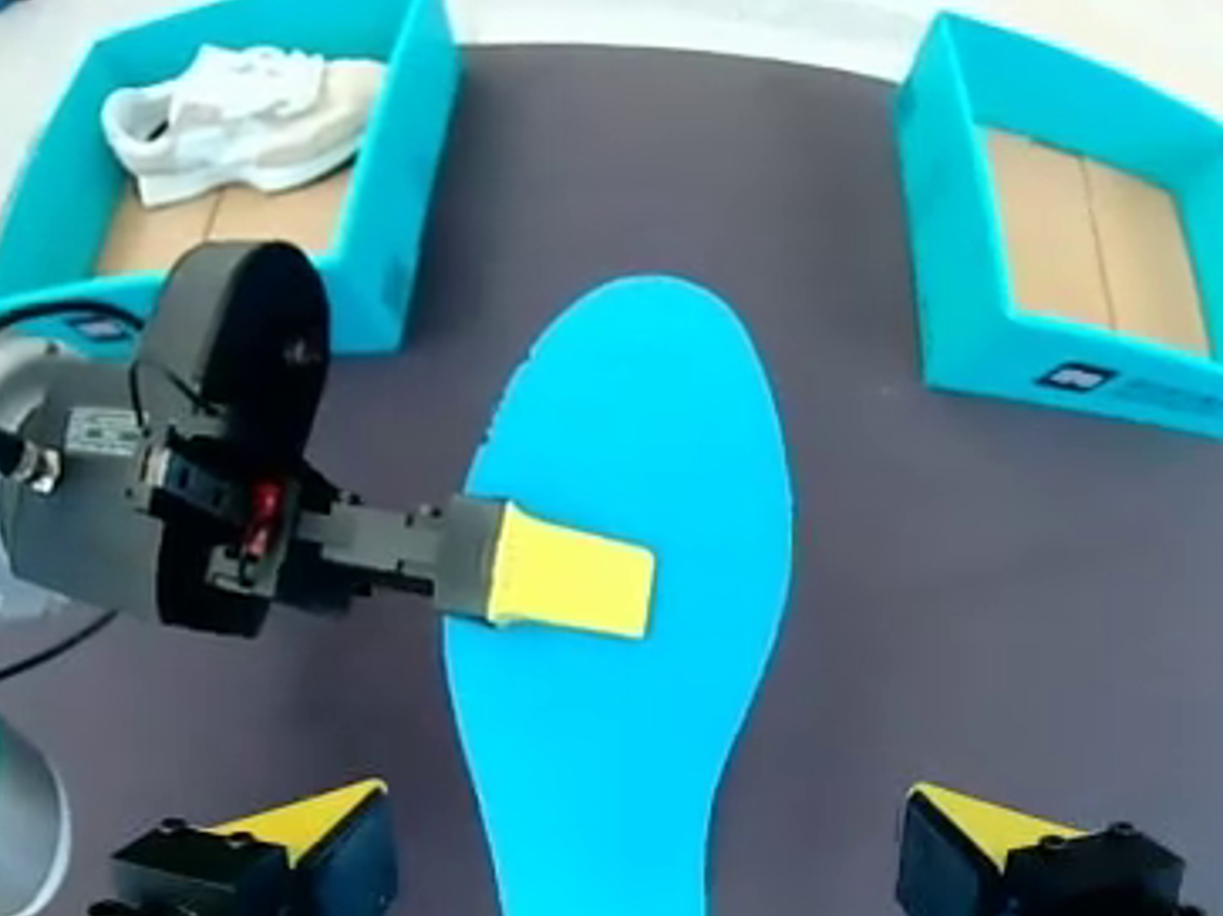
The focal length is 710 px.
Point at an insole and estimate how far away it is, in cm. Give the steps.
Pixel: (638, 432)
Opposite edges: (446, 644), (752, 694)
Size in pixels = √((752 − 446)² + (694 − 644)²) = 310 px
Real size ≈ 7.7 cm
Distance = focal length × real size / size in pixels = 710 × 7.7 / 310 = 17.6 cm
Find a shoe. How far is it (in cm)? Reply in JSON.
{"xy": [261, 116], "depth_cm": 43.7}
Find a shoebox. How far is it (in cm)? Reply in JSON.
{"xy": [1100, 257], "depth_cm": 54.9}
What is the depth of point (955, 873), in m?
0.09
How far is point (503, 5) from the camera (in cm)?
143.7
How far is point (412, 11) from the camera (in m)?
0.39
